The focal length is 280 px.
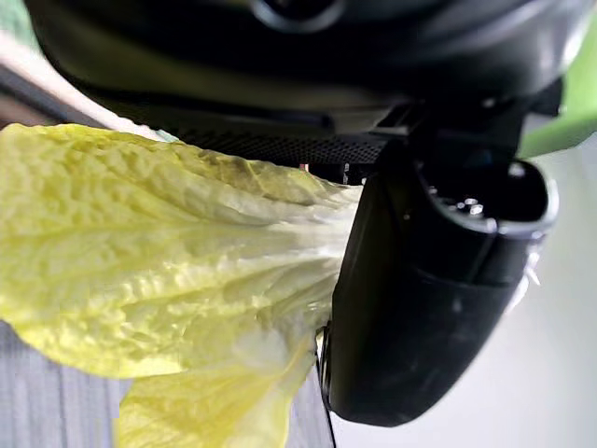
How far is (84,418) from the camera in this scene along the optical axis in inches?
28.93

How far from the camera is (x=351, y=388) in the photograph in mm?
79

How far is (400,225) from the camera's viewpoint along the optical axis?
55 mm

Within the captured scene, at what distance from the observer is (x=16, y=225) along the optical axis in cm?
9.4

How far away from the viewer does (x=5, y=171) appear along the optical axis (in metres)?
0.10

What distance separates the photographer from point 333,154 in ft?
0.27

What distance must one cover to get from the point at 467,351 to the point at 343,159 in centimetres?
6.0

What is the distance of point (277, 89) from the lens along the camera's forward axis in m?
0.05

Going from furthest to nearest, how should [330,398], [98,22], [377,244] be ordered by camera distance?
[330,398] → [377,244] → [98,22]

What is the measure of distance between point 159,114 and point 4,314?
0.10m

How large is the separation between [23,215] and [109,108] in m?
0.07

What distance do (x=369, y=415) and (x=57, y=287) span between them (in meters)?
0.11

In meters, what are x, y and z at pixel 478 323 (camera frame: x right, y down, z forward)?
(0.035, 0.019, 0.060)

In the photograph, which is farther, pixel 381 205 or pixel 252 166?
pixel 252 166

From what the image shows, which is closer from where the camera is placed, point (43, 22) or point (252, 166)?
point (43, 22)

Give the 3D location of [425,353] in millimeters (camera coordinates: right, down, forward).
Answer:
(26, 27, 65)

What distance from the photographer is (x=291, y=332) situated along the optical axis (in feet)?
0.33

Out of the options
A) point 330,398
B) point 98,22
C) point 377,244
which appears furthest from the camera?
point 330,398

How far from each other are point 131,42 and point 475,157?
0.207ft

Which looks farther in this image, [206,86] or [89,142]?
[89,142]

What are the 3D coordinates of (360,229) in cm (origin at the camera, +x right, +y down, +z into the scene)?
(1.1, -0.1, 6.8)

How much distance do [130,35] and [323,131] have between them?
0.118 feet

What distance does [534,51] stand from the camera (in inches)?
1.65
